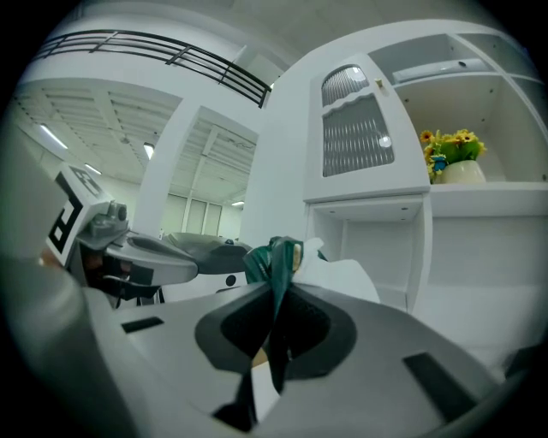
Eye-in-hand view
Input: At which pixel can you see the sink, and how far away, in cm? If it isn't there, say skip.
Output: skip
Input: Need to know the nearer one: the green wrapper or the point at (261, 130). If it isn't there, say skip.
Output: The green wrapper.
